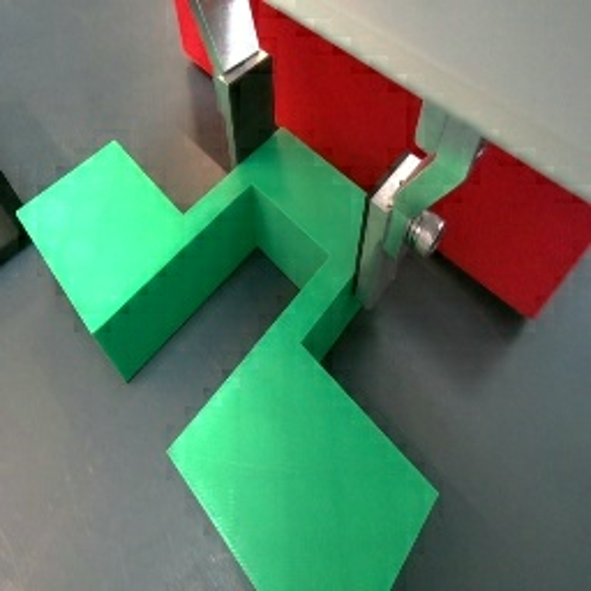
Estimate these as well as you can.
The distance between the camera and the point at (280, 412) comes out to 10.4 centimeters.
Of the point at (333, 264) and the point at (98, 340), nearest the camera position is the point at (98, 340).
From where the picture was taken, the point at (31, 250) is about 17.0 centimeters away.
